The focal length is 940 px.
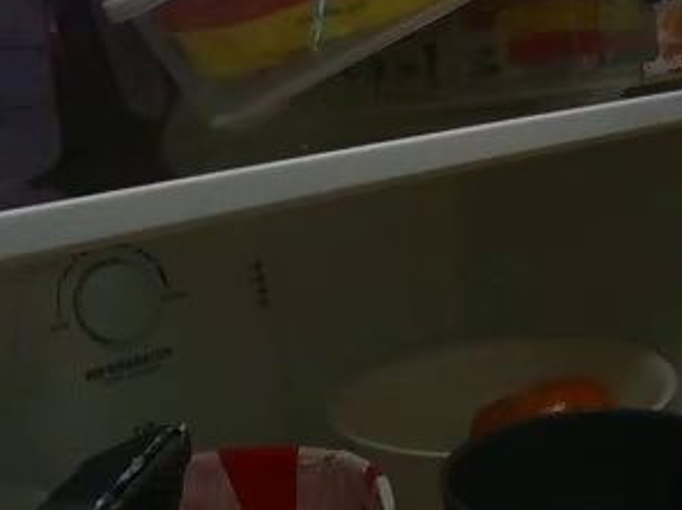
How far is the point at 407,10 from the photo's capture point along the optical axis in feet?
0.808

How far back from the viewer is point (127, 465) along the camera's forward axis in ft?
0.297

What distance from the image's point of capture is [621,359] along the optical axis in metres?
0.455

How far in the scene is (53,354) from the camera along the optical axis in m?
0.443

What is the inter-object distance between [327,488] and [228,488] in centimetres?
3.9

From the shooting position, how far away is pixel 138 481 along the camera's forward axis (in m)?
0.089

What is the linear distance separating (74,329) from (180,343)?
0.055m

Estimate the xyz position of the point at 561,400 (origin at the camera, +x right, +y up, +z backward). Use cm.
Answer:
(9.1, -6.0, -37.8)

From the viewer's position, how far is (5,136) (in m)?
0.240

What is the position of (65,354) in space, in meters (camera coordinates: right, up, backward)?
(-0.129, -0.047, -0.446)

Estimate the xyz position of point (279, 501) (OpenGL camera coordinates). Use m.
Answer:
(-0.023, -0.089, -0.335)

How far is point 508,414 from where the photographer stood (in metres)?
0.374

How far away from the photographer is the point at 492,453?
0.320 m

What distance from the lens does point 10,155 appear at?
0.793 feet

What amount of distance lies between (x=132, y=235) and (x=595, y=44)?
20.8 centimetres

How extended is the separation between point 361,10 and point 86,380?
27.1 centimetres
